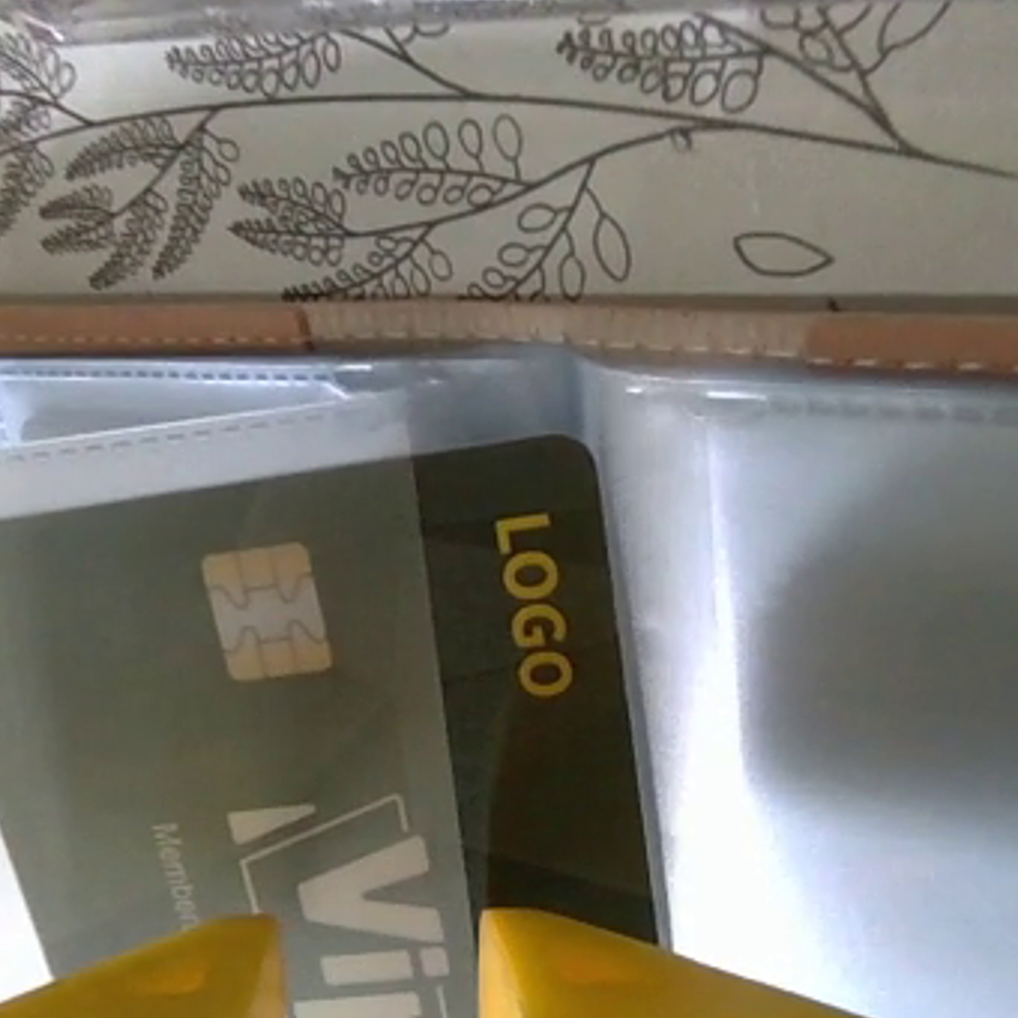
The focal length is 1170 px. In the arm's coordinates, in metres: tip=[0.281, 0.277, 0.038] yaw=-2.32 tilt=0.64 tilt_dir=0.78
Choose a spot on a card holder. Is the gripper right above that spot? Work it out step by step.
Card holder: at (968, 642)
Where the gripper would land: (417, 932)
Error right in the image ≈ 0.034 m
Error up in the image ≈ 0.029 m
Image right, in the arm's axes = (cos(yaw), sin(yaw)) = (cos(-2.32), sin(-2.32)) = (-0.681, -0.732)
Image up, in the arm's axes = (-sin(yaw), cos(yaw)) = (0.732, -0.681)
Move = error right × image right + error up × image up = 0.034 × (-0.681, -0.732) + 0.029 × (0.732, -0.681) = (-0.002, -0.045) m
New position = tip + move = (0.281, 0.277) + (-0.002, -0.045) = (0.279, 0.232) m
Distance to move = √((-0.002)² + (-0.045)²) = 0.045 m
Lined up (within 0.02 m)? 0.045 ≥ 0.02, so no
